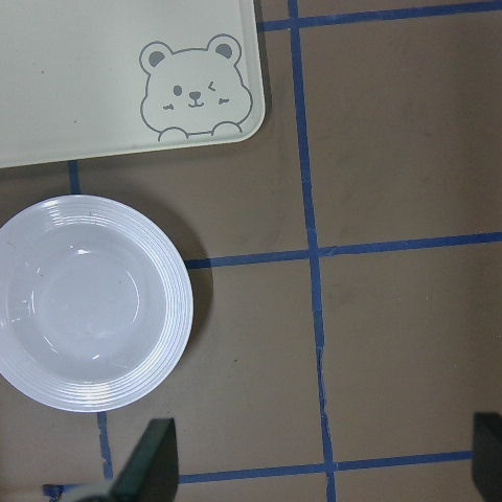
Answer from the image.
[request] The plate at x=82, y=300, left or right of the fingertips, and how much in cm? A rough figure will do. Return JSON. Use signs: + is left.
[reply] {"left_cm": 23}
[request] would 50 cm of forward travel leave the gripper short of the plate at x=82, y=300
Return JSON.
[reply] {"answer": false}
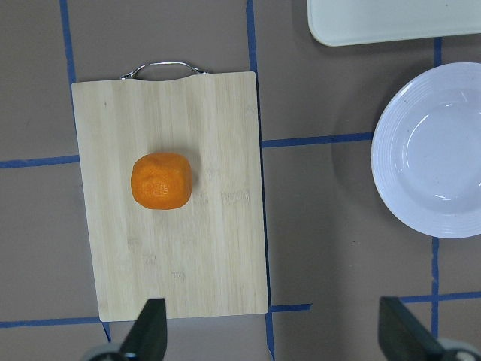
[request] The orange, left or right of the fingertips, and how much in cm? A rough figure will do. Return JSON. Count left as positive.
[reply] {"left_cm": 11}
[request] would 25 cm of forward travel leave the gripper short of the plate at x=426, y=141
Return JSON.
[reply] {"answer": true}
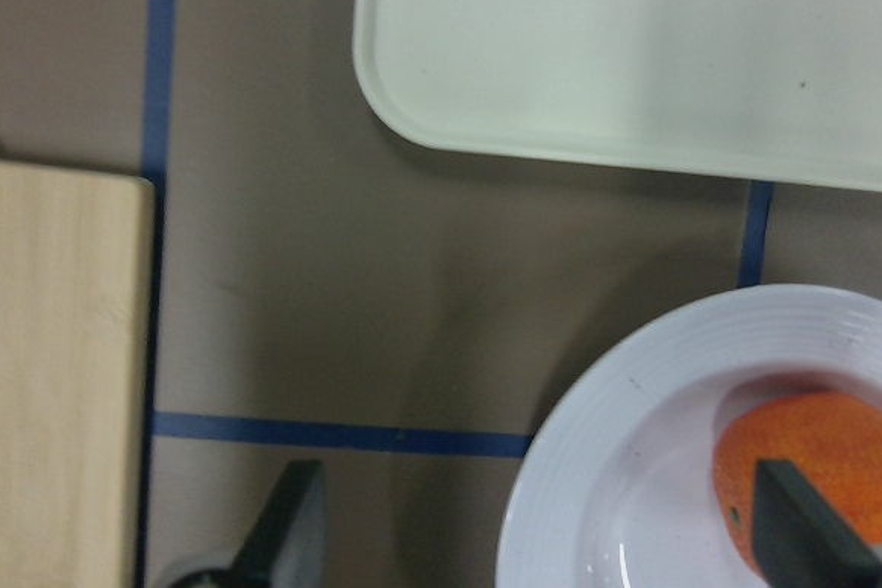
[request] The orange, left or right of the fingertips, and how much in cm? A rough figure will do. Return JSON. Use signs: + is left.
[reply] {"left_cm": -12}
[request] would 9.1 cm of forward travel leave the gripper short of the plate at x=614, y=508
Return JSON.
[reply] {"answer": true}
